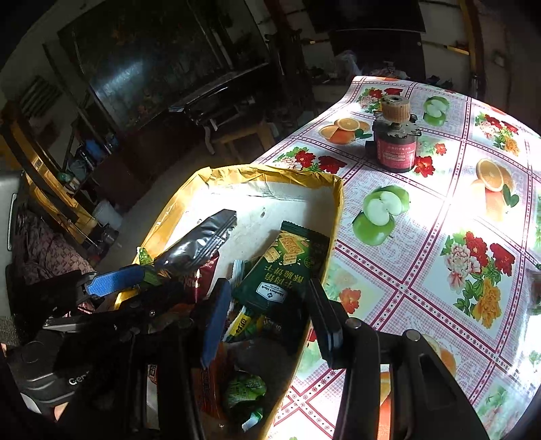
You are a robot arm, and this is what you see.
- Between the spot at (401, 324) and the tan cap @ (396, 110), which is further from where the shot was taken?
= tan cap @ (396, 110)
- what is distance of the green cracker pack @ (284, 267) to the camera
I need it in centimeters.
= 15.6
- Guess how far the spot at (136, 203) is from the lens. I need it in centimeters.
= 227.6
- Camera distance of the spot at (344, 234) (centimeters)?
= 19.3
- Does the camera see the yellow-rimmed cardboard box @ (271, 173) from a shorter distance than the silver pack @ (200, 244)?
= No
